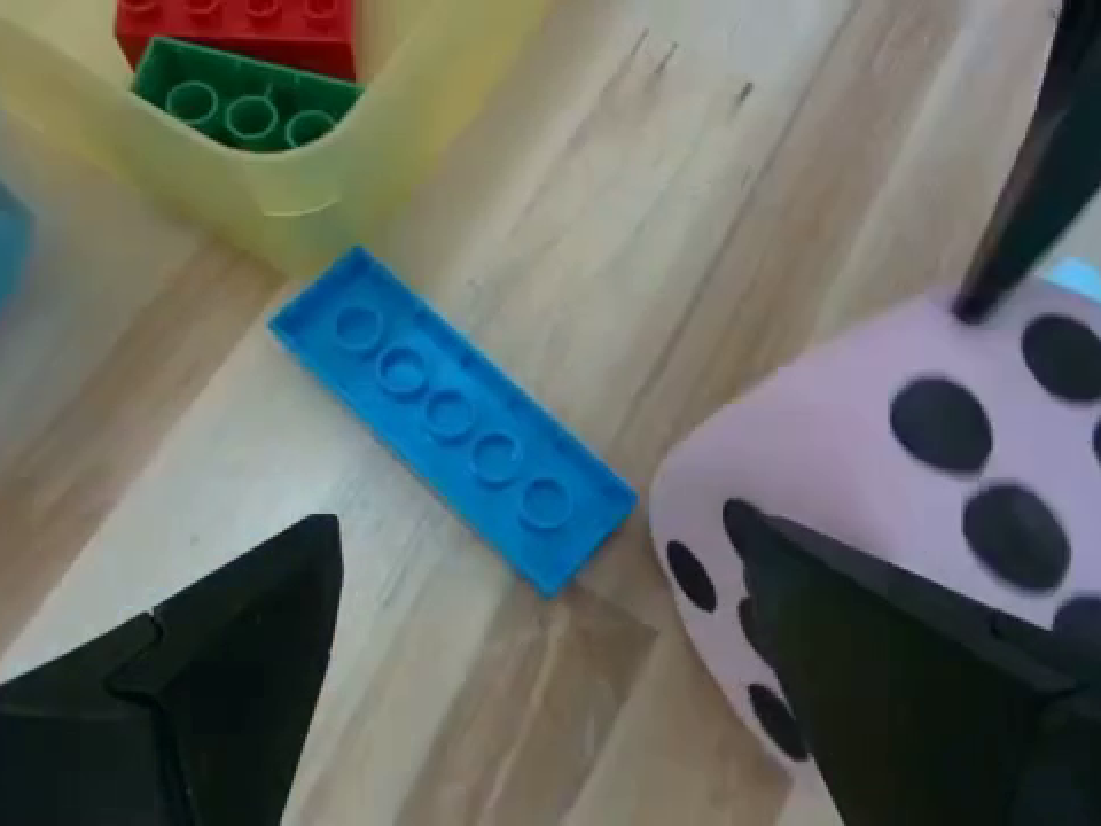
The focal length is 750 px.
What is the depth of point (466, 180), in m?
0.216
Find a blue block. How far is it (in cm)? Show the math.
Location: (542, 501)
Edges: (312, 286), (595, 548)
Apparent size = sqrt((595 - 312)^2 + (548 - 286)^2) = 386 px
Actual size: about 9.8 cm
Distance = focal length * actual size / apparent size = 750 * 9.8 / 386 = 19.0 cm
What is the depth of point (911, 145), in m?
0.229
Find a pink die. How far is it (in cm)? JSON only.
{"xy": [992, 450], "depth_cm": 12.2}
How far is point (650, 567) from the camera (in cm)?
18.7
